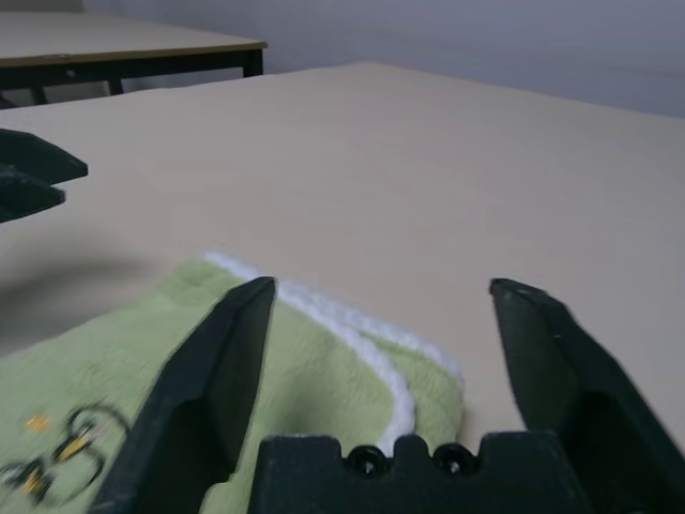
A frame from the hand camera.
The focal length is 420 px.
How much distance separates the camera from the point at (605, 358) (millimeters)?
88 mm.
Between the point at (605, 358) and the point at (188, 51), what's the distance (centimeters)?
129.1 cm.
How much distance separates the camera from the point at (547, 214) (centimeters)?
37.9 cm.
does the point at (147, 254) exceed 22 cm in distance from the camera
Yes.
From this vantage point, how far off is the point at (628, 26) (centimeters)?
90.7 cm.
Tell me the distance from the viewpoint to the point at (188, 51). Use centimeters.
113.1 cm.
